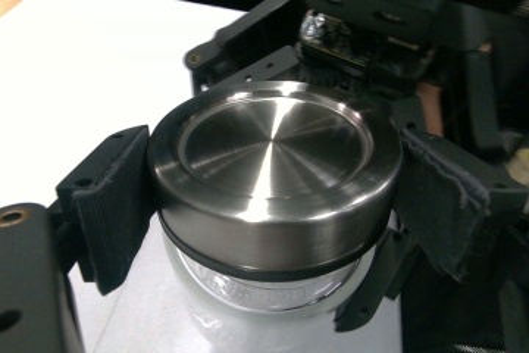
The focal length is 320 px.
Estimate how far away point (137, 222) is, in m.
0.087
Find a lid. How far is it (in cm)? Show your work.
Location: (275, 158)
Opposite edges: (156, 181), (393, 181)
Span in the image = 393 - 156 = 237 px
Real span ≈ 6.0 cm
Distance = focal length · real span / span in the image = 320 · 6.0 / 237 = 8.1 cm
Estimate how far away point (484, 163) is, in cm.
7.5
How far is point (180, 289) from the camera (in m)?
0.233
